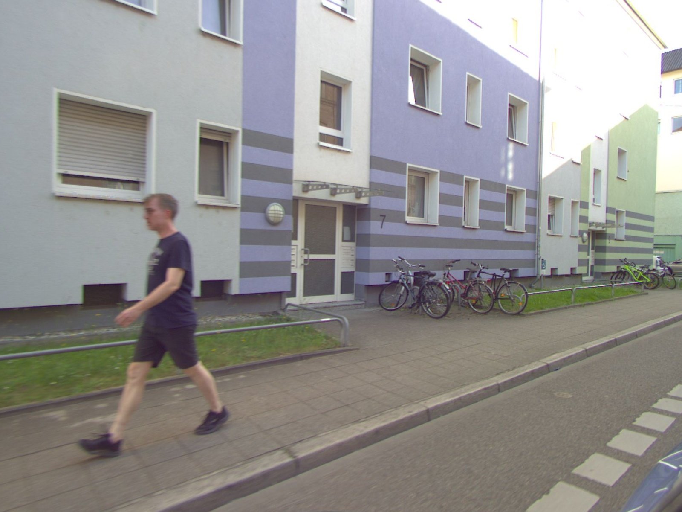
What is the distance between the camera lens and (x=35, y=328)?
5.64 m

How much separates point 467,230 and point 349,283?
13.3 feet

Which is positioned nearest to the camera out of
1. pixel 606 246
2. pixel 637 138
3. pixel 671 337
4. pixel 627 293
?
pixel 671 337

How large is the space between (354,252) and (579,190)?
11402 mm

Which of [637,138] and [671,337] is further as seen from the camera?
[637,138]

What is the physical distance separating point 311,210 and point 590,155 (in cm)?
1375

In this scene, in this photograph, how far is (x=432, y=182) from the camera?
11.1 meters

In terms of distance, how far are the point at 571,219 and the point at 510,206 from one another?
3.54m

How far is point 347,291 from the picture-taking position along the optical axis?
9.72 meters

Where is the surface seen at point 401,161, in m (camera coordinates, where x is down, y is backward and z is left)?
(-2.14, -10.00, -1.43)

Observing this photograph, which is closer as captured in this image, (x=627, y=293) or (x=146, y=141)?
(x=146, y=141)

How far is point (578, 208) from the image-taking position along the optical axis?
1679 cm

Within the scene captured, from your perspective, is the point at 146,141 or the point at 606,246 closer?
the point at 146,141

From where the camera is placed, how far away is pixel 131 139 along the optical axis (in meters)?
6.47

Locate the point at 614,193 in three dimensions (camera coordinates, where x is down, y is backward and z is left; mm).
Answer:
(-2616, -18841, -12001)

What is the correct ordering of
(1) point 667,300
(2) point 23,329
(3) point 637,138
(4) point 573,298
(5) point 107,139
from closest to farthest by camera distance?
1. (2) point 23,329
2. (5) point 107,139
3. (4) point 573,298
4. (1) point 667,300
5. (3) point 637,138

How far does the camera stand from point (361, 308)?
30.4 feet

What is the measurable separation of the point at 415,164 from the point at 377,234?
2097 millimetres

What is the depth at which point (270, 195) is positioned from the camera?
7.75m

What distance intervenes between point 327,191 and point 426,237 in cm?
320

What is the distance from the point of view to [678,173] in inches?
1320

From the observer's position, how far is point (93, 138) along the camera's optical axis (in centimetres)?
613

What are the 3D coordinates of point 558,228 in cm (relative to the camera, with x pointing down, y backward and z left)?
(-97, -1600, -815)
